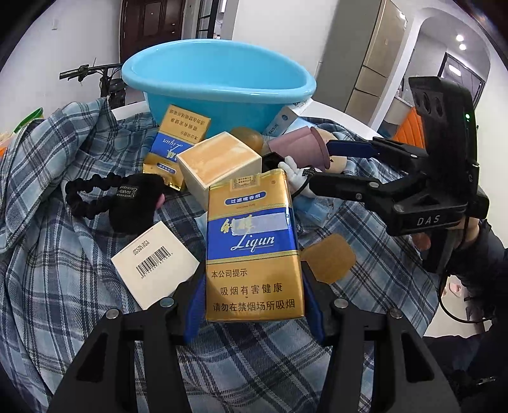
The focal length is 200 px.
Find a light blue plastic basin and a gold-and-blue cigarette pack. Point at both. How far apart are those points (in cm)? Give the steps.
Light blue plastic basin: pixel (168, 72), depth ≈ 27.5 cm
Gold-and-blue cigarette pack: pixel (253, 253), depth ≈ 9.9 cm
Gap across the image ≈ 33.7 cm
Depth gap = 27.5 - 9.9 = 17.6 cm
Straight-line distance = √(gap across the image² + depth gap²) = √(33.7² + 17.6²) = 38.0 cm
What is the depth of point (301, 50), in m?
1.279
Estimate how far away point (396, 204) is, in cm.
9.7
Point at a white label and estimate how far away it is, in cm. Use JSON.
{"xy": [152, 266], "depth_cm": 11.2}
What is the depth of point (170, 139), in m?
0.186
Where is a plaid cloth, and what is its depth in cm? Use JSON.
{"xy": [284, 372], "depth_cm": 10.9}
